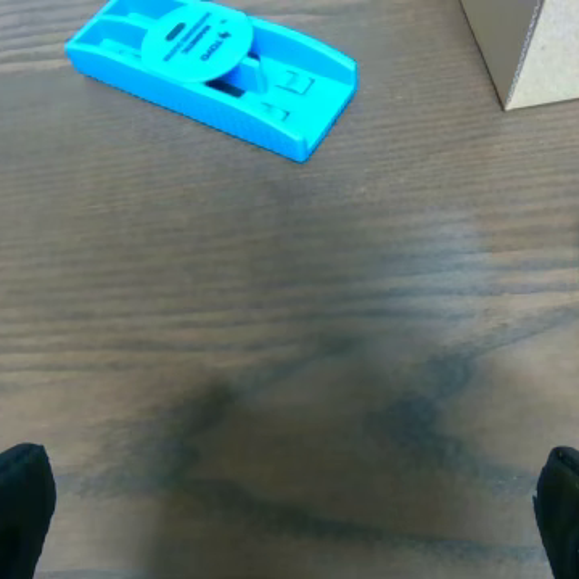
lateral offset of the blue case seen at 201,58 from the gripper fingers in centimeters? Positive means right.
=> -4
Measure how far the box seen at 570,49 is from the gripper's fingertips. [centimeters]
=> 21
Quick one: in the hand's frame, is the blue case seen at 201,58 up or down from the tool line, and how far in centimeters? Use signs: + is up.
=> 6
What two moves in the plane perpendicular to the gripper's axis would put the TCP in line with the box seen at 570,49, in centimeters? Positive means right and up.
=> 12, 7
